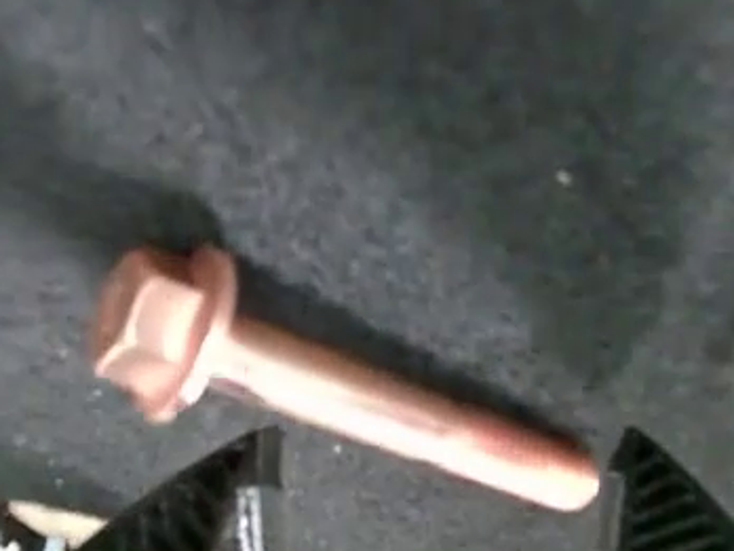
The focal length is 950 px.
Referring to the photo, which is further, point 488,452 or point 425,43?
point 488,452

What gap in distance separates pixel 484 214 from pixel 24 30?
5.2 cm

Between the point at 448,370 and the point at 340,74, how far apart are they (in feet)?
0.189

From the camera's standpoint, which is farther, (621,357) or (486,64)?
(621,357)

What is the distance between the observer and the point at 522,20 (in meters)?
0.088

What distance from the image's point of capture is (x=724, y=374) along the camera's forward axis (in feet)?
0.426

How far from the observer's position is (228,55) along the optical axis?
0.316 ft

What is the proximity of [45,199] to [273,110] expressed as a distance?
0.037 m

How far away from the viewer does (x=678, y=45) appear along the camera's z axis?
0.287 feet

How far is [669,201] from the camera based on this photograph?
104 mm

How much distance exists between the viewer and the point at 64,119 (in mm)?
108

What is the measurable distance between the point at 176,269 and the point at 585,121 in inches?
2.16

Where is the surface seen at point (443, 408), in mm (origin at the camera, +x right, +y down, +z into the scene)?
(12, 20, 142)

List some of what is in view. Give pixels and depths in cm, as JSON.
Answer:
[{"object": "loose bolt", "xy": [336, 389], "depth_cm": 13.4}, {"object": "black mat", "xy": [657, 91], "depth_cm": 9.2}]

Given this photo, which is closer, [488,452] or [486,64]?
[486,64]

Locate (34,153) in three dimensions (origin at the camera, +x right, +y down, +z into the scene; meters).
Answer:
(-0.039, -0.014, 0.114)

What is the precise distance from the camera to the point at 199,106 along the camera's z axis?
0.103 m

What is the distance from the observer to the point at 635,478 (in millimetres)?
114
